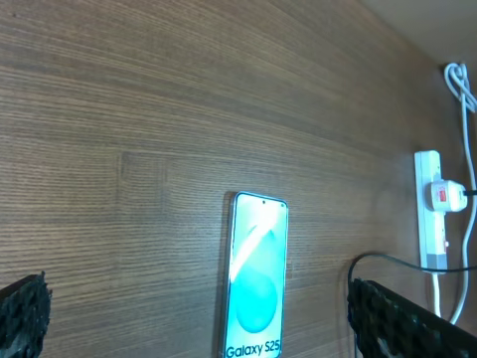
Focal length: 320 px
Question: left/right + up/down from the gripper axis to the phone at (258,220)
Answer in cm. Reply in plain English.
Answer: It's 4.9cm to the right and 8.9cm down.

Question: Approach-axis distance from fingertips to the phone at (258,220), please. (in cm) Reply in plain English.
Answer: Around 17.6cm forward.

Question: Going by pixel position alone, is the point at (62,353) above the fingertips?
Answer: No.

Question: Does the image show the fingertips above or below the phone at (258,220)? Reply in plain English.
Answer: The fingertips appear below the phone at (258,220) in the image.

